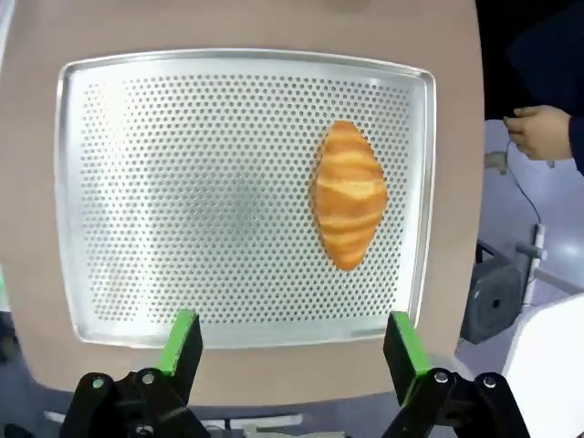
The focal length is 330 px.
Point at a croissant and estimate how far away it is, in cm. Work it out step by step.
Location: (348, 194)
Edge pixels: (332, 125), (363, 257)
Span in the image = √((363 − 332)² + (257 − 125)²) = 136 px
Physical span ≈ 13.0 cm
Distance = focal length × physical span ÷ span in the image = 330 × 13.0 ÷ 136 = 31.5 cm
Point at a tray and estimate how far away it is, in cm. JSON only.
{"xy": [183, 182], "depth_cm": 31.4}
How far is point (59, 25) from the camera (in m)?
0.26
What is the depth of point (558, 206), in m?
1.45
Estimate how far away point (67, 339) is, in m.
0.32
